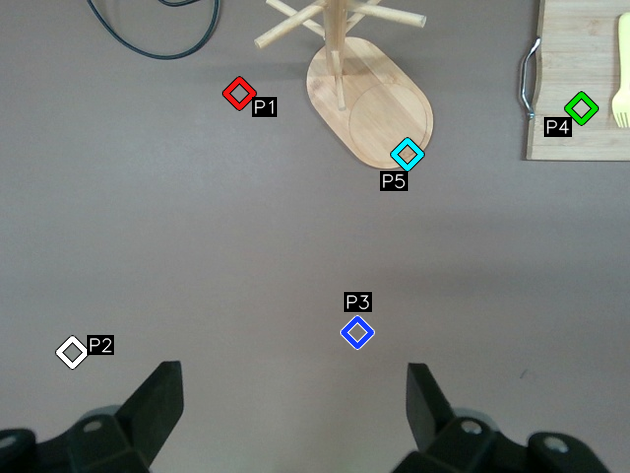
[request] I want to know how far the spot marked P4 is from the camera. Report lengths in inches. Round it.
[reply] Maybe 22 inches.
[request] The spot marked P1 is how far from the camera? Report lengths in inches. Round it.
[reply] Estimated at 24 inches.
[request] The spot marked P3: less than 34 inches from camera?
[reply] yep
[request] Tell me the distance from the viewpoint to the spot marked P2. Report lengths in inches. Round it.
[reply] Roughly 26 inches.
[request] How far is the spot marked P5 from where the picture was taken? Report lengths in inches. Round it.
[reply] About 23 inches from the camera.
